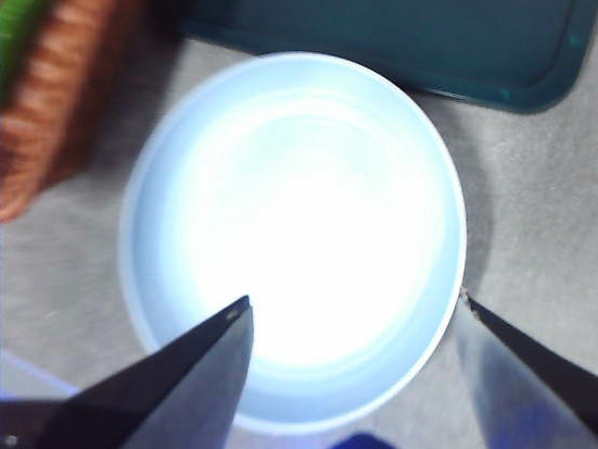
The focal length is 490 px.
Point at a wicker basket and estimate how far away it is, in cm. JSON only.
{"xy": [62, 84], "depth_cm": 26.6}
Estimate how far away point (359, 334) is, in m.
0.27
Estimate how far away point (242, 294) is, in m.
0.29
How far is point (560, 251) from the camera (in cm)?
24.7
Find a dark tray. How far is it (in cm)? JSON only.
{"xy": [487, 29], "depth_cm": 26.3}
